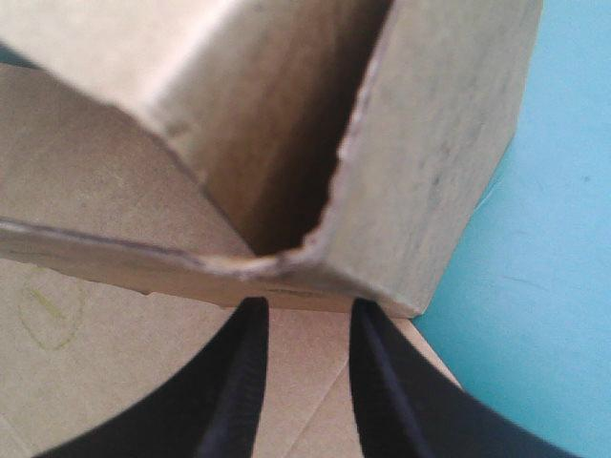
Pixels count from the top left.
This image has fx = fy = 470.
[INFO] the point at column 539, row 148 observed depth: 0.227 meters.
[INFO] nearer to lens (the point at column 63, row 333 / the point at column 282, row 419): The point at column 282, row 419.
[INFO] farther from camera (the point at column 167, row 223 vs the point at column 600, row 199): The point at column 167, row 223.
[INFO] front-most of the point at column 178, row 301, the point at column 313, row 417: The point at column 313, row 417.
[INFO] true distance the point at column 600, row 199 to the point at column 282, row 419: 0.175 meters.
